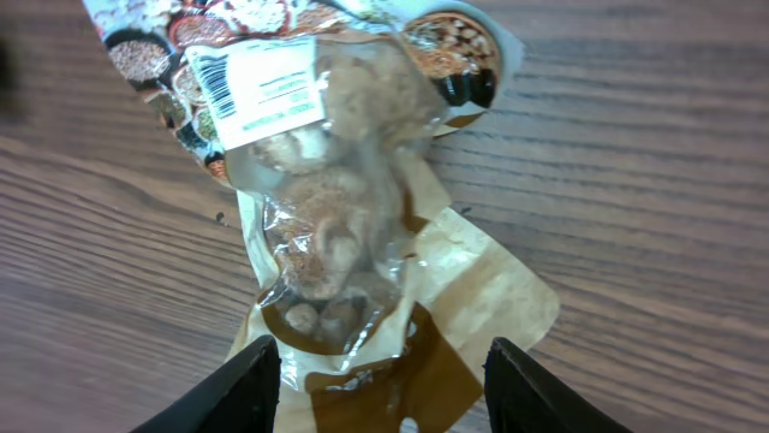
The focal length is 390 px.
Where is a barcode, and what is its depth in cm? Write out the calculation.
Pixel: (212, 65)
Endpoints: (212, 56), (221, 118)
Apparent span = sqrt((221 - 212)**2 + (118 - 56)**2) = 63 px
Actual span ~ 2.2 cm
Depth = focal length * actual span / apparent span = 390 * 2.2 / 63 = 13.6 cm
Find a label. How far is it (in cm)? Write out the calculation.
Pixel: (255, 73)
Endpoints: (206, 98), (315, 85)
Apparent span = sqrt((315 - 206)**2 + (98 - 85)**2) = 110 px
Actual span ~ 3.9 cm
Depth = focal length * actual span / apparent span = 390 * 3.9 / 110 = 13.8 cm
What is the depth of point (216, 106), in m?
0.14
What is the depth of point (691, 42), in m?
0.16
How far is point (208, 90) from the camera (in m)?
0.14
